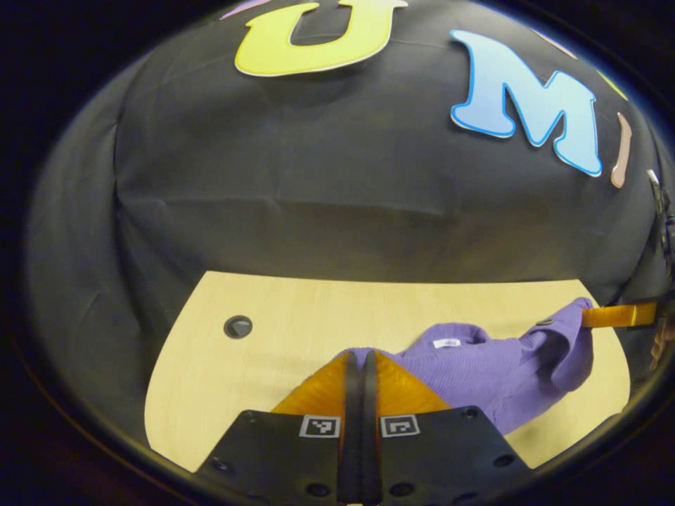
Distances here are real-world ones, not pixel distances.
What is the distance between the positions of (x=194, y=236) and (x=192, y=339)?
27.3cm

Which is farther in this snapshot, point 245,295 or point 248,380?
point 245,295

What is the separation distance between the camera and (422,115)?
27.8cm

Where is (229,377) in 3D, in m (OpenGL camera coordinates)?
(-0.186, -0.231, -0.288)

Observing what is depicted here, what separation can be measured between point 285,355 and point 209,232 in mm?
346

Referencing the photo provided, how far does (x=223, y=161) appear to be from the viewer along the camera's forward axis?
352 mm

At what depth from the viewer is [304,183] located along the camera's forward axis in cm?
37.3

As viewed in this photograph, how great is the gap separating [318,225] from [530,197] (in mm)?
453

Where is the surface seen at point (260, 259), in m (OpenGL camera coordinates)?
(-0.177, -0.017, -0.495)

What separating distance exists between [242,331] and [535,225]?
0.68 meters

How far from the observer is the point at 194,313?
398 millimetres

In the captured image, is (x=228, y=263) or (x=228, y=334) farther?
(x=228, y=263)

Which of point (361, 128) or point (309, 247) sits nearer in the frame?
point (361, 128)

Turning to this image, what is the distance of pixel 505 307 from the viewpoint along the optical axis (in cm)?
41.9

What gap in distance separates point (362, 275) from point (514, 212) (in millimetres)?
375

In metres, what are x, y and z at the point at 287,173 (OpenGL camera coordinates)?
(-0.090, 0.157, -0.363)

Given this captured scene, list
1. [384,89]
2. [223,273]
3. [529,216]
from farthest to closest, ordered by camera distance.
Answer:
[223,273] > [529,216] > [384,89]

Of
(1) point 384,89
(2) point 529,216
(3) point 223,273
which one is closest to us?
(1) point 384,89

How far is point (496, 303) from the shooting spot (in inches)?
16.93

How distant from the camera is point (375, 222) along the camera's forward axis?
0.41m

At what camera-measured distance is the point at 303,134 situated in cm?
31.8

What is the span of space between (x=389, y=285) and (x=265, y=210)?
0.32m

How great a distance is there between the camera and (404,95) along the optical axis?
0.26m
